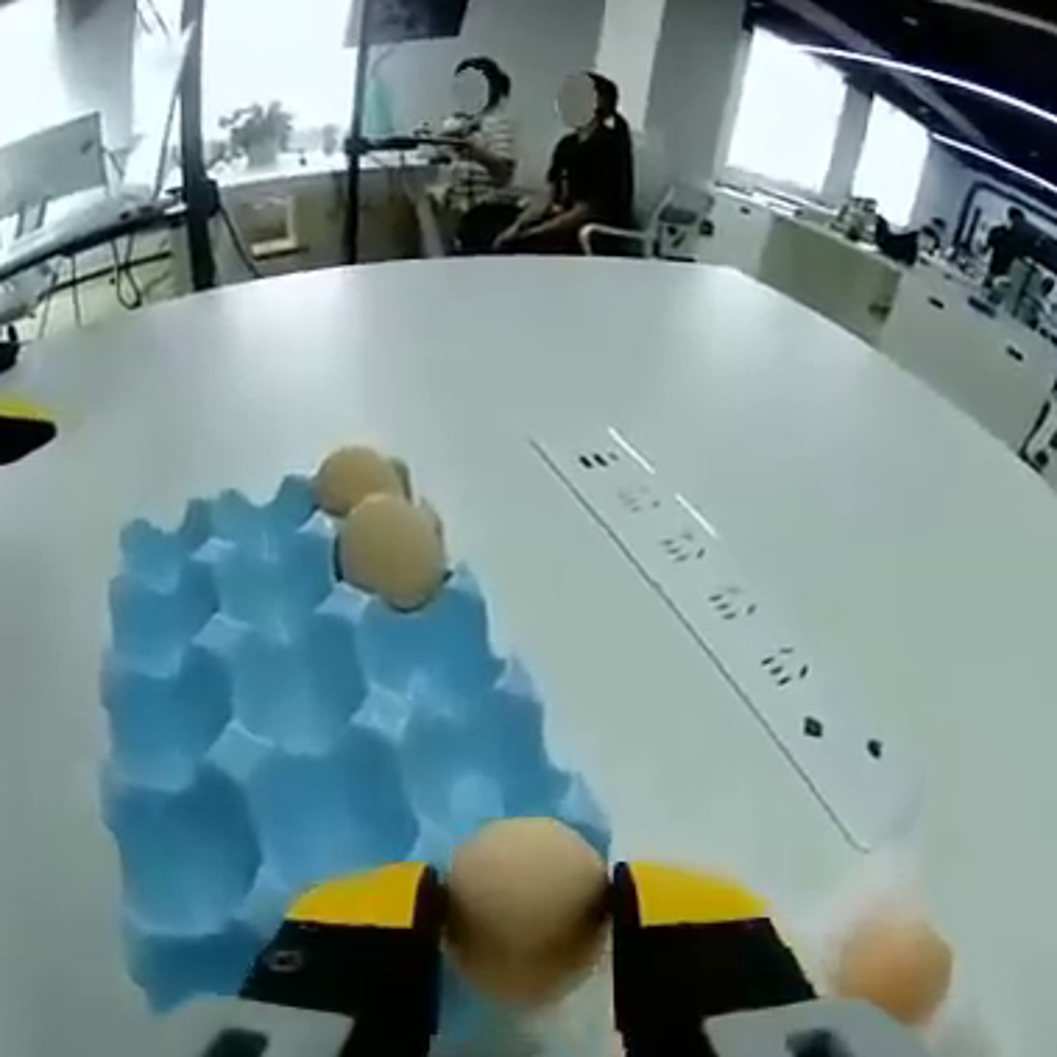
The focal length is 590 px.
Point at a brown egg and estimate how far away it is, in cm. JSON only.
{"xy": [355, 472], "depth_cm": 23.9}
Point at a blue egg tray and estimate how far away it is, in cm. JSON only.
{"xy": [310, 732], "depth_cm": 16.7}
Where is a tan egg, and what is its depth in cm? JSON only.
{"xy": [528, 885], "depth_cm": 10.2}
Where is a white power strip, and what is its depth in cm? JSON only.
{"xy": [838, 751], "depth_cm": 22.1}
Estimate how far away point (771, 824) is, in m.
0.197
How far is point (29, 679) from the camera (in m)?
0.194
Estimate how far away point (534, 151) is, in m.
2.061
